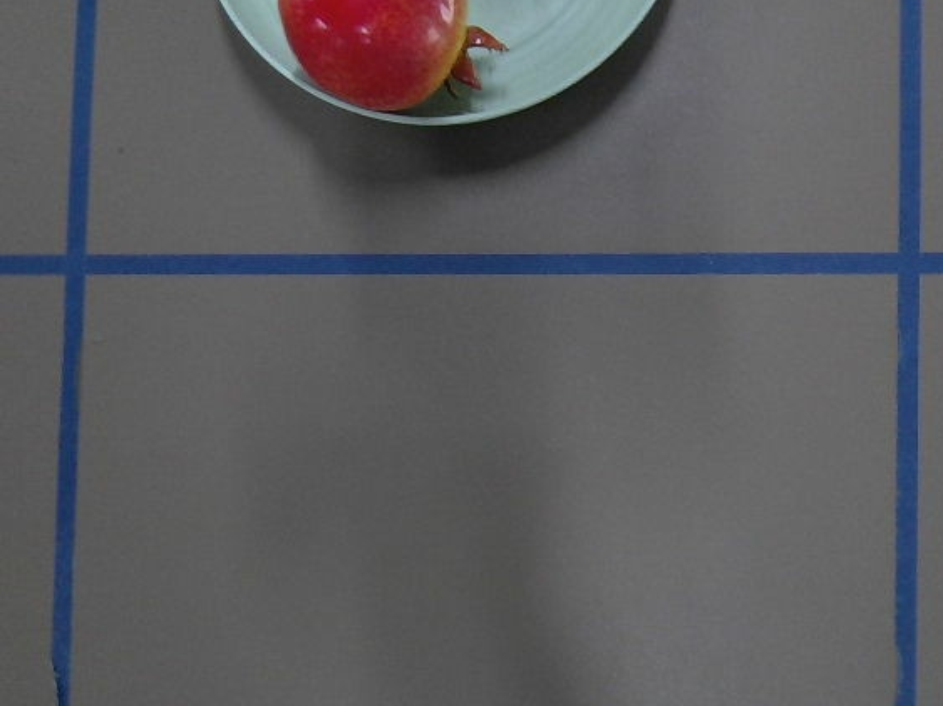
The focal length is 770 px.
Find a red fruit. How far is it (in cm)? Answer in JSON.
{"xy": [381, 46], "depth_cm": 31.4}
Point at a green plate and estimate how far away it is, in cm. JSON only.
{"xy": [563, 29], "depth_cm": 36.5}
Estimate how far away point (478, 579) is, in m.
0.38
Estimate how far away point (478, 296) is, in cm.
37.8
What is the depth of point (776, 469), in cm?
37.1
